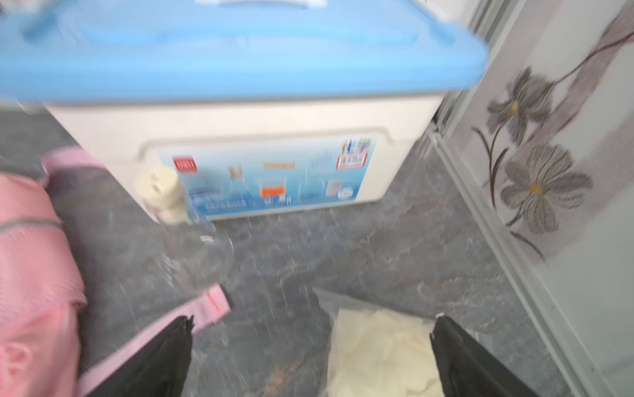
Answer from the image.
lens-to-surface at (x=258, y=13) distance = 20.0 cm.
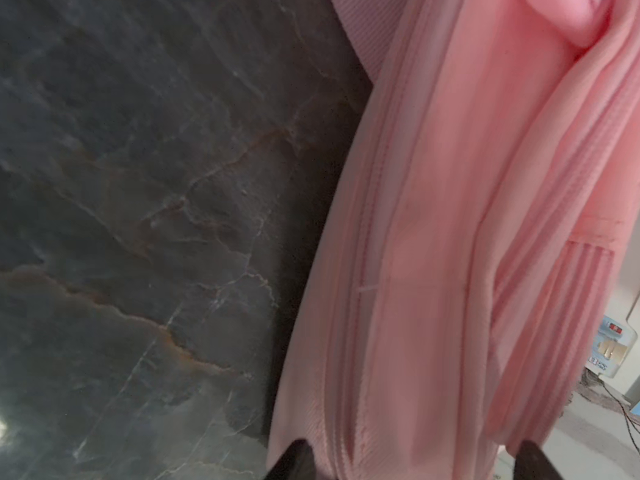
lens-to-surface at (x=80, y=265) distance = 10.1 cm.
